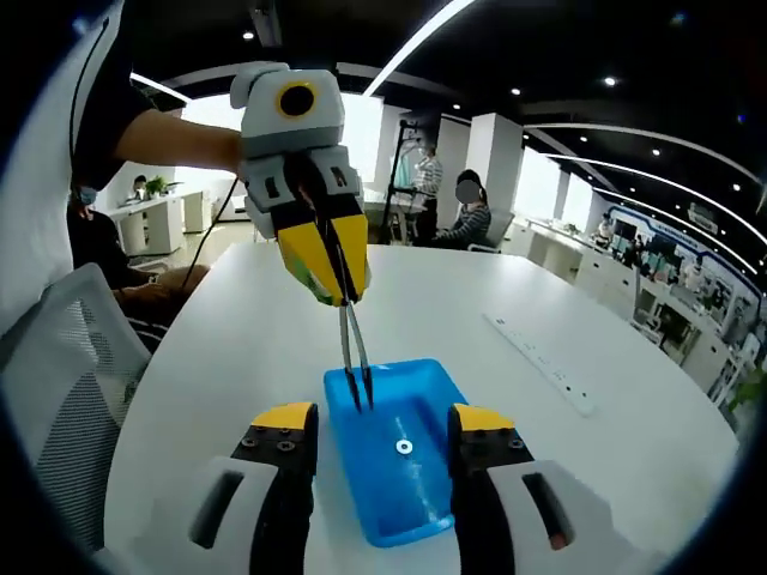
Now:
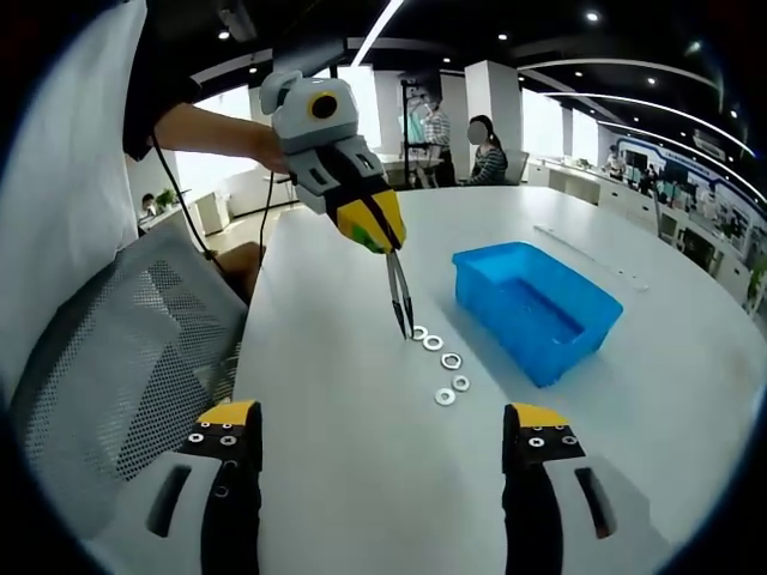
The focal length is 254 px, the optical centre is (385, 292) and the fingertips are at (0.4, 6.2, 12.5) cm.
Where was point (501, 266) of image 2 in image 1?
[400, 384]
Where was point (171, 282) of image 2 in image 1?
[87, 319]
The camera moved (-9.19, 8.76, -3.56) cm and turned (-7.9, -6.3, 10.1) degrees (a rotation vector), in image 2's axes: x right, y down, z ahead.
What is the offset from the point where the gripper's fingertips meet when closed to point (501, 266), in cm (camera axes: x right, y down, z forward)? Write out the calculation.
Same point in image 1: (400, 384)
Lens distortion: too large to triangulate
Depth: about 29.5 cm
Right of the camera: about 14.7 cm
Down from the camera: about -3.3 cm
Offset = (right, down, depth) - fingertips = (14.7, -3.3, 29.5) - (0.4, 6.2, 12.5) = (14.3, -9.5, 17.0) cm
If I closed now, would that point be between the fingertips? no
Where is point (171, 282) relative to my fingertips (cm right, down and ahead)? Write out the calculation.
Same point in image 1: (87, 319)
Lens distortion: too large to triangulate
Depth: about 20.8 cm
Right of the camera: about -23.7 cm
Down from the camera: about -1.1 cm
Offset = (right, down, depth) - fingertips = (-23.7, -1.1, 20.8) - (0.4, 6.2, 12.5) = (-24.1, -7.3, 8.3) cm
If I closed now, would that point be between the fingertips? no
